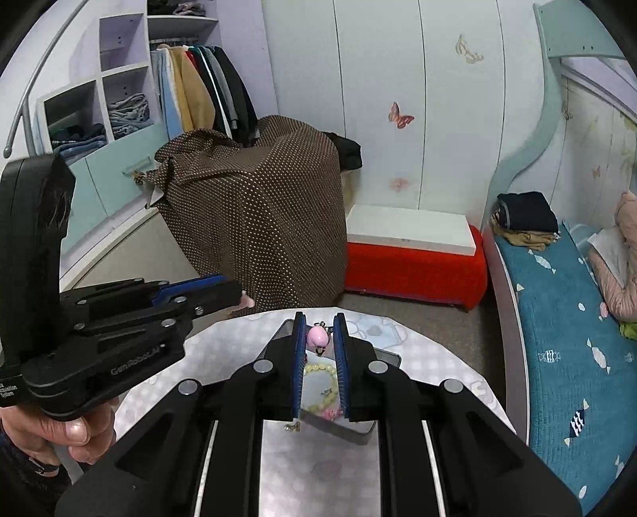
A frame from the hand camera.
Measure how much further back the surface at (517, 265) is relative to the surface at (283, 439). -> approx. 51.5 centimetres
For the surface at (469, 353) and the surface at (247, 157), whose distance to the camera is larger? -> the surface at (469, 353)
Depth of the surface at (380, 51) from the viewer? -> approx. 78.6 centimetres
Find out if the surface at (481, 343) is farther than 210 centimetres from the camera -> no
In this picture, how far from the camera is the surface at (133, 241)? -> approx. 65.1 centimetres
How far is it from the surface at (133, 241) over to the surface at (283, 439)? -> approx. 76.2 centimetres
